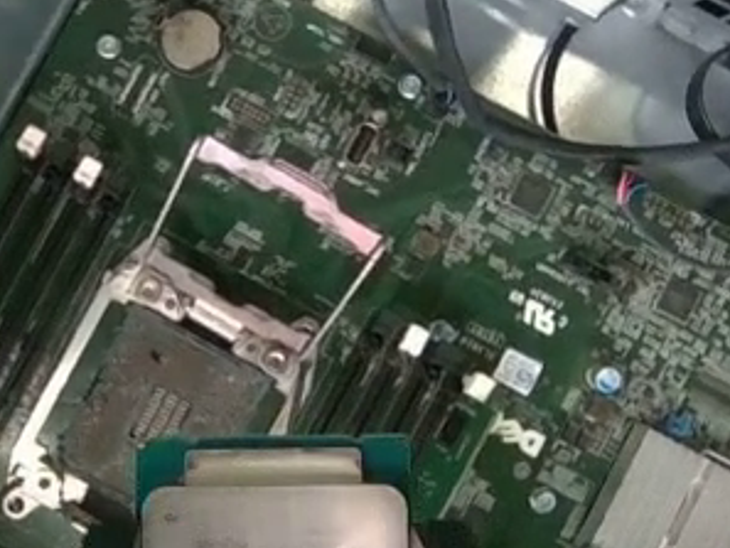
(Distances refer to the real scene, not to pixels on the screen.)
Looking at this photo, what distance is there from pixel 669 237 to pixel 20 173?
0.21 metres

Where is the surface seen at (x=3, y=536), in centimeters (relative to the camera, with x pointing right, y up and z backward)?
(-11.7, -8.5, -31.1)

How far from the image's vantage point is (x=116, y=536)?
148mm

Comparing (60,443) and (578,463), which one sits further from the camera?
(578,463)

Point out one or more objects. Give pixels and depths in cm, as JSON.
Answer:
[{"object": "cpu cover", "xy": [278, 205], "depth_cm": 32.0}]

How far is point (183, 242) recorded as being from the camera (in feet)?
1.04

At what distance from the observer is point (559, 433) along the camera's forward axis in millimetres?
333

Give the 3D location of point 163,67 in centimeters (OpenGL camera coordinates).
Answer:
(-6.7, 6.8, -31.4)

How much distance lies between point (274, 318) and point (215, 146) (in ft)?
0.19

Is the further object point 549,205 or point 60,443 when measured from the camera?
point 549,205

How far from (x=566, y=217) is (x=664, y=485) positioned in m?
0.09

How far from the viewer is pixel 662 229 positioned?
33.6 centimetres

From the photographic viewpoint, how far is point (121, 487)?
0.31 meters

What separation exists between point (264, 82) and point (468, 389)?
117mm

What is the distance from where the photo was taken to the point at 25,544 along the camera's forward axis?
31.2 centimetres

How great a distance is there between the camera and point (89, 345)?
0.31 meters

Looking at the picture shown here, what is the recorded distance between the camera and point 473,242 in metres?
0.33
